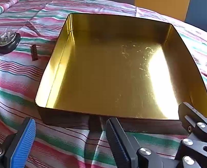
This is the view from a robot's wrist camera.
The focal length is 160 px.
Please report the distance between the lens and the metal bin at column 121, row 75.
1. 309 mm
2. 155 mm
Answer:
1
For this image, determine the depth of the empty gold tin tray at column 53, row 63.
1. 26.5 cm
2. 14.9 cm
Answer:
1
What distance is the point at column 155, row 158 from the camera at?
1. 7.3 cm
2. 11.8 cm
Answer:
1
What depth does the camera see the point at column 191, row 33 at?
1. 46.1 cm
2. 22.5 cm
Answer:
1
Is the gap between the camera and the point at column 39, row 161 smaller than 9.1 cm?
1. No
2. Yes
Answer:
1
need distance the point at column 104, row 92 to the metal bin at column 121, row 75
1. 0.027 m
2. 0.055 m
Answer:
2
